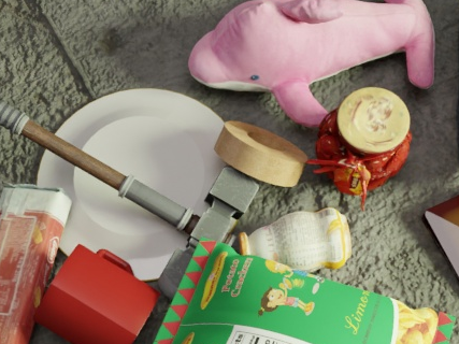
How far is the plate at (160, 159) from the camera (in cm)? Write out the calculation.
Edges: (142, 89), (143, 280)
Actual size: about 20.7 cm
Apparent size = sqrt((143 - 142)^2 + (280 - 89)^2) = 191 px
Focal length: about 990 px
Distance from the camera = focal length * actual size / apparent size = 990 * 20.7 / 191 = 107.3 cm
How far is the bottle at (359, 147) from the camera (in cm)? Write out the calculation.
Edges: (400, 97), (333, 184)
Actual size: about 11.0 cm
Apparent size = sqrt((400 - 333)^2 + (184 - 97)^2) = 110 px
Distance from the camera = focal length * actual size / apparent size = 990 * 11.0 / 110 = 99.0 cm
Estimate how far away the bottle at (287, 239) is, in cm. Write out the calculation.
Edges: (237, 249), (350, 236)
Actual size: about 11.5 cm
Apparent size = sqrt((350 - 237)^2 + (249 - 236)^2) = 114 px
Distance from the camera = focal length * actual size / apparent size = 990 * 11.5 / 114 = 99.9 cm
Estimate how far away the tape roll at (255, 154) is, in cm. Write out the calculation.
Edges: (218, 136), (302, 173)
Actual size: about 9.5 cm
Apparent size = sqrt((302 - 218)^2 + (173 - 136)^2) = 92 px
Distance from the camera = focal length * actual size / apparent size = 990 * 9.5 / 92 = 102.2 cm
